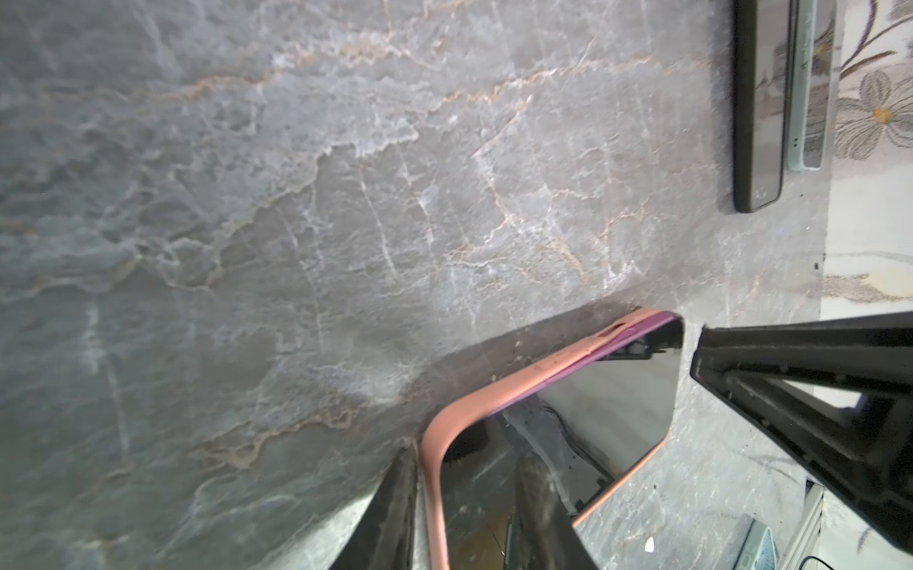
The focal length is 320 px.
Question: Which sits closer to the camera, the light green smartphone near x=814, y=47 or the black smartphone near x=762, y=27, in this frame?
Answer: the black smartphone

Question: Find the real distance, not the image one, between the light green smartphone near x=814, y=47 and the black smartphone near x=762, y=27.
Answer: 13.0 cm

